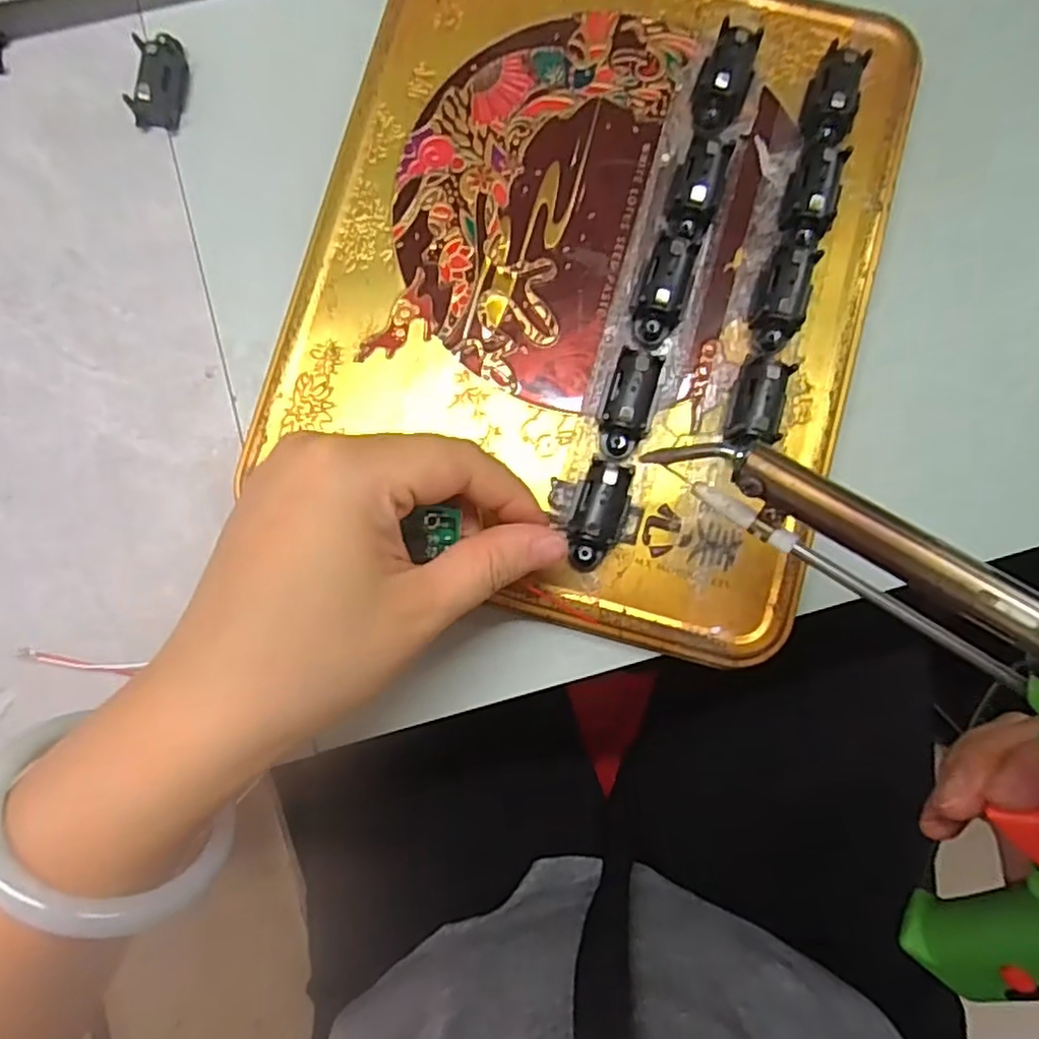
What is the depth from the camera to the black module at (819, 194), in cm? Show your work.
Edges: (835, 146), (812, 243)
Real size across the view ≈ 3.4 cm
Size in pixels = √((835 − 812)² + (243 − 146)²) = 100 px
Focal length ≈ 690 px
Distance = focal length × real size / size in pixels = 690 × 3.4 / 100 = 23.5 cm
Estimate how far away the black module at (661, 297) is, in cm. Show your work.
Edges: (680, 237), (644, 347)
Real size across the view ≈ 3.9 cm
Size in pixels = √((680 − 644)² + (347 − 237)²) = 116 px
Distance = focal length × real size / size in pixels = 690 × 3.9 / 116 = 23.2 cm
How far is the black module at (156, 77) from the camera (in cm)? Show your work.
Edges: (162, 32), (148, 131)
Real size across the view ≈ 3.7 cm
Size in pixels = √((162 − 148)² + (131 − 32)²) = 100 px
Distance = focal length × real size / size in pixels = 690 × 3.7 / 100 = 25.5 cm
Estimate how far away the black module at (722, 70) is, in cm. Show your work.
Edges: (741, 27), (706, 134)
Real size across the view ≈ 3.8 cm
Size in pixels = √((741 − 706)² + (134 − 27)²) = 113 px
Distance = focal length × real size / size in pixels = 690 × 3.8 / 113 = 23.2 cm
